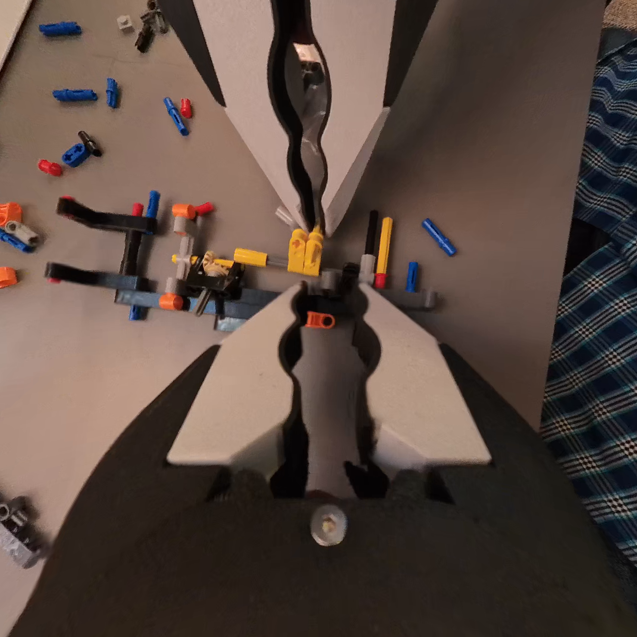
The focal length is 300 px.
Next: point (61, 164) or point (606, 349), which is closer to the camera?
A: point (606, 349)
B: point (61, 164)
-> A
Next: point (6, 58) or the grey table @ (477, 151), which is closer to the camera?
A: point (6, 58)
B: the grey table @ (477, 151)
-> B
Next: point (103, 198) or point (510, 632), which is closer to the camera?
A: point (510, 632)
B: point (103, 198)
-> A
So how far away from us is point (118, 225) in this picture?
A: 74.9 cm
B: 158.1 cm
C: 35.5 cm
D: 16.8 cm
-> D
